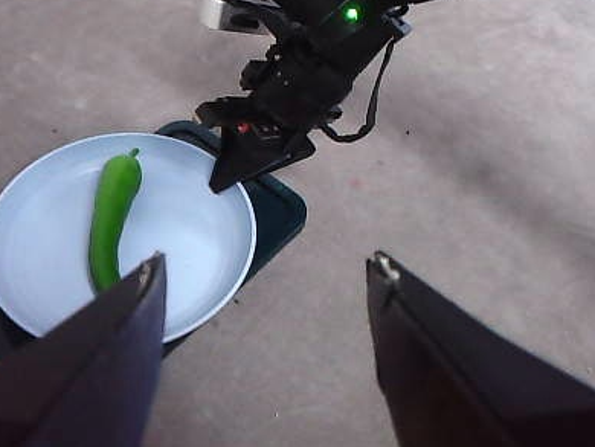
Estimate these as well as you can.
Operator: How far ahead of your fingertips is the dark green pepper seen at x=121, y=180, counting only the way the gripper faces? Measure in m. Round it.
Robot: ~0.39 m
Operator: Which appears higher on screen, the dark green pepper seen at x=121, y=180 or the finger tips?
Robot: the dark green pepper seen at x=121, y=180
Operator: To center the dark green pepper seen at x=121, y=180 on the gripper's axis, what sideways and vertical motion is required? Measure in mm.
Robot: left 118 mm; down 155 mm
